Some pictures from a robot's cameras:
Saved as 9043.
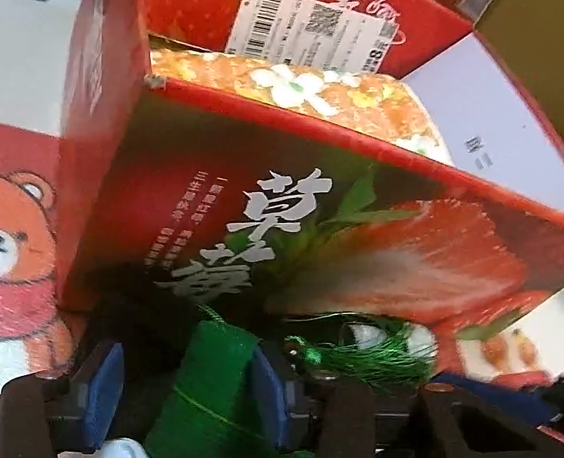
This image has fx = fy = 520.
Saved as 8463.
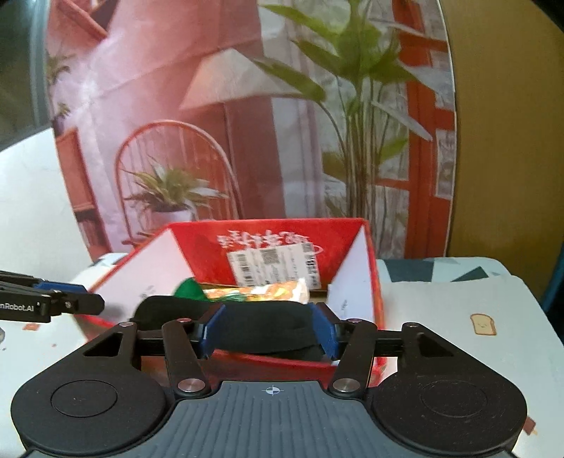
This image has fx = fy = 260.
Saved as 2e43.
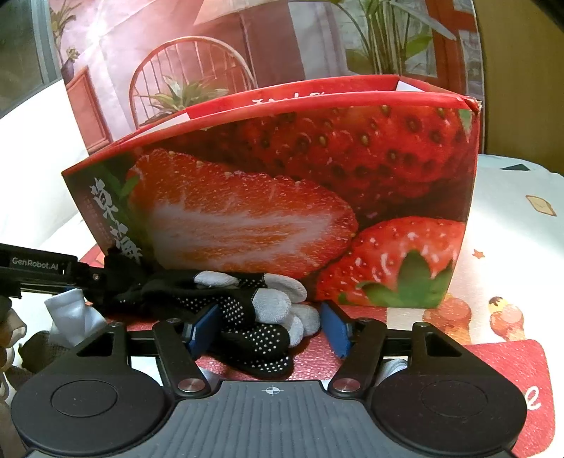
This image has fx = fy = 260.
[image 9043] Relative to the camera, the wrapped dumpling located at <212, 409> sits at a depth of 0.146 m.
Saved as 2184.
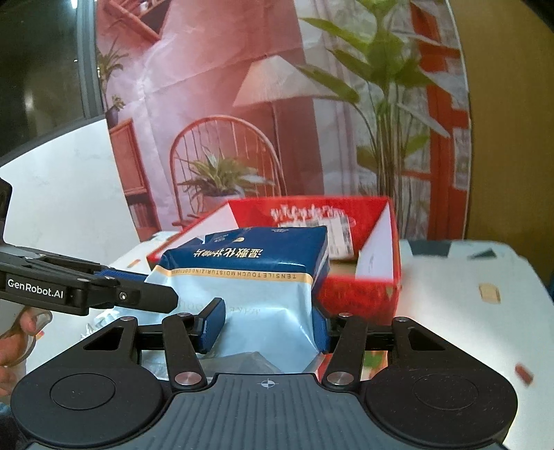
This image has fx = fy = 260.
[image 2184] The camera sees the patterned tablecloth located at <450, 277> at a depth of 0.363 m.
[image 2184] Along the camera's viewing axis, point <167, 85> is 0.687 m out.
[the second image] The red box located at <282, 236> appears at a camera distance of 0.364 m.
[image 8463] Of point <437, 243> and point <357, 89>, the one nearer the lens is point <357, 89>.
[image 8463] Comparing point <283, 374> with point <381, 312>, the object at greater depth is point <381, 312>.
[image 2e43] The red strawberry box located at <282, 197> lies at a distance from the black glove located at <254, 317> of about 0.063 m.
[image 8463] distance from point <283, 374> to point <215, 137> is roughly 0.553 m
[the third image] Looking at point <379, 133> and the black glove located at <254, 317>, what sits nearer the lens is point <379, 133>.
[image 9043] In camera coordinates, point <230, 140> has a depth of 0.154 m.
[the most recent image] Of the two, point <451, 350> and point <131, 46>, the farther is point <131, 46>.
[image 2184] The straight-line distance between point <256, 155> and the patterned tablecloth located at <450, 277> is 0.568 m.
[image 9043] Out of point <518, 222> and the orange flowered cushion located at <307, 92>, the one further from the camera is the orange flowered cushion located at <307, 92>.
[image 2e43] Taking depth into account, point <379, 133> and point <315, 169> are 0.034 m apart.
